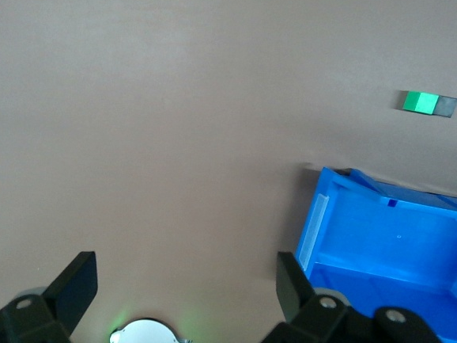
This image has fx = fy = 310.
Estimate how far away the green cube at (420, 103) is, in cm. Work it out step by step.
Real size ≈ 3.5 cm
Endpoints: (419, 112), (422, 93)
Size in the image = √((422 − 419)² + (112 − 93)²) = 19 px
Depth = focal length × real size / size in the image = 310 × 3.5 / 19 = 57.1 cm
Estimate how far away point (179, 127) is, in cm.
61.7
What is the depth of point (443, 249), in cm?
63.3
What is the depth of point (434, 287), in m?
0.653
